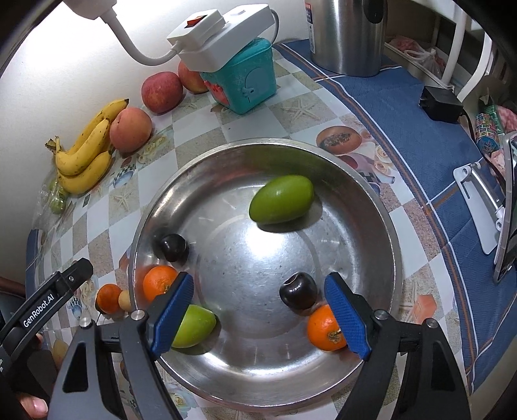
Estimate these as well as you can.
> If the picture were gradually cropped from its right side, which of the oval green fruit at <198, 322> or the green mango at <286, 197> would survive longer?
The oval green fruit.
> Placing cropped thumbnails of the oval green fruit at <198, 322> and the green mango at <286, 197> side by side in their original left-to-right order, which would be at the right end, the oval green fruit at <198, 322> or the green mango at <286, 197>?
The green mango.
